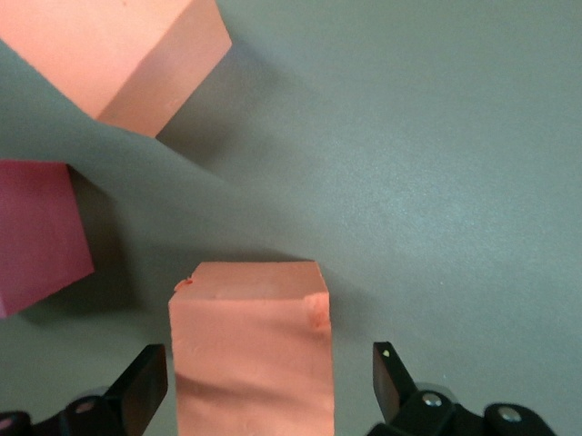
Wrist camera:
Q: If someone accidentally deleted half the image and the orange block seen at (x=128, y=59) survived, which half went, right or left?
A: right
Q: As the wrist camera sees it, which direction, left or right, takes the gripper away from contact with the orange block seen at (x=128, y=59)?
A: right
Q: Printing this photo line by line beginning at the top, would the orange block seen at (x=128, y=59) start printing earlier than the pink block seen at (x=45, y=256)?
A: yes
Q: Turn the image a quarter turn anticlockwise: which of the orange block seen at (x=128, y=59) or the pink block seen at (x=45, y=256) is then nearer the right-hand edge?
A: the pink block
